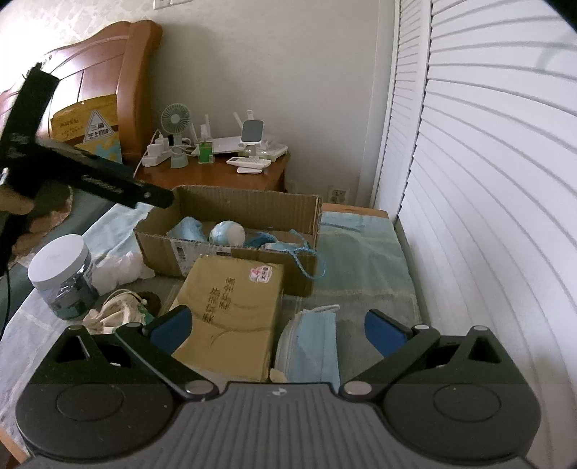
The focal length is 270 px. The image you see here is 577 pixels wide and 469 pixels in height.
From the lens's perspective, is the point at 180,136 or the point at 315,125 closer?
the point at 180,136

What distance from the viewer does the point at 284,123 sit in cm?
90.6

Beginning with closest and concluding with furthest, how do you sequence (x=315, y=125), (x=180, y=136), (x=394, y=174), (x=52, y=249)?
(x=52, y=249) < (x=394, y=174) < (x=180, y=136) < (x=315, y=125)

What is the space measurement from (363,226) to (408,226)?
8.5 centimetres

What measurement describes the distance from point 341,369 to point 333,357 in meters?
0.022

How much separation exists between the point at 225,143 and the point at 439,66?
0.754 meters

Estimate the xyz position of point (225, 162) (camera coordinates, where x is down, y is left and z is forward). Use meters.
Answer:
(-0.279, 0.176, 0.839)

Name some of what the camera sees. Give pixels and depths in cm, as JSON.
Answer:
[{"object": "face mask", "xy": [314, 346], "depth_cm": 22.7}]

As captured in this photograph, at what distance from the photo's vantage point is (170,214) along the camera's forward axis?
383 millimetres

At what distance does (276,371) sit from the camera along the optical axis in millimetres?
214

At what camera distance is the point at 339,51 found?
0.717 m

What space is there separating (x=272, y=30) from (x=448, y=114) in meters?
0.761

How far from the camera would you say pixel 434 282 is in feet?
0.985

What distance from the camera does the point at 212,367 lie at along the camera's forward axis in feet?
0.590

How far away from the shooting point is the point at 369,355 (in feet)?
0.797

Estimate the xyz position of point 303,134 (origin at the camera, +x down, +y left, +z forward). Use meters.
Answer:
(-0.413, -0.086, 0.921)

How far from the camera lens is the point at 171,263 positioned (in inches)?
12.47
